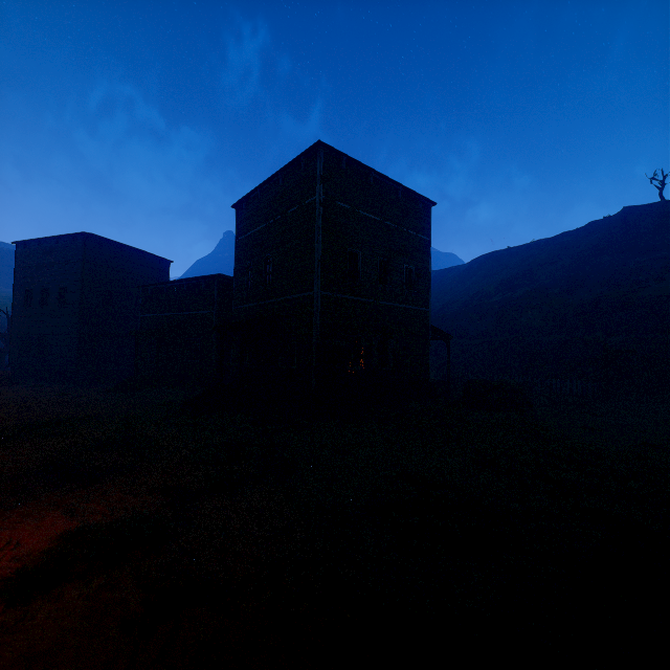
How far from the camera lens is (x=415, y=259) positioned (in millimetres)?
18000

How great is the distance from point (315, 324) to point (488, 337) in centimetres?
2619

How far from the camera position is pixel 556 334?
80.9 ft

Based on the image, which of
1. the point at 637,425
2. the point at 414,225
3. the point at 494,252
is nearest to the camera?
the point at 637,425

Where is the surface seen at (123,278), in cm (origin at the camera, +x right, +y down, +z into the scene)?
(-1769, -467, 2795)

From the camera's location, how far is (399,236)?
56.3ft

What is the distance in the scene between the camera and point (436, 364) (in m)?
30.0

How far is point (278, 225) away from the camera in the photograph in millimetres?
16141

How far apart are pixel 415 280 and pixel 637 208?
4244 cm

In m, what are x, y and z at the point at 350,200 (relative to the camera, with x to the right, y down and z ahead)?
(0.68, -6.00, 14.95)

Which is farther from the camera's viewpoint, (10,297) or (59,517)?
(10,297)

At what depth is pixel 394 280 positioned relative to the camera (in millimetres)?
16828

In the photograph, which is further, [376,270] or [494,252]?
[494,252]

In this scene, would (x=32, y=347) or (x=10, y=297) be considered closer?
(x=32, y=347)

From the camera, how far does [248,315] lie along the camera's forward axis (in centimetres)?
1811

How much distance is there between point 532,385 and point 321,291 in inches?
656

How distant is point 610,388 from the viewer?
19.1m

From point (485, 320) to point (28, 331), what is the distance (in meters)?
41.3

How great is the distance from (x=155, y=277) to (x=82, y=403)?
18.4 m

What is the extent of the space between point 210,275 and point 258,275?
19.5 feet

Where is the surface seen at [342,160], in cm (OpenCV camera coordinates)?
(34, -756, 1454)

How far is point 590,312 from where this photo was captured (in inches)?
1024

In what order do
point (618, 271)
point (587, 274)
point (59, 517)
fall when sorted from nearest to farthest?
1. point (59, 517)
2. point (618, 271)
3. point (587, 274)
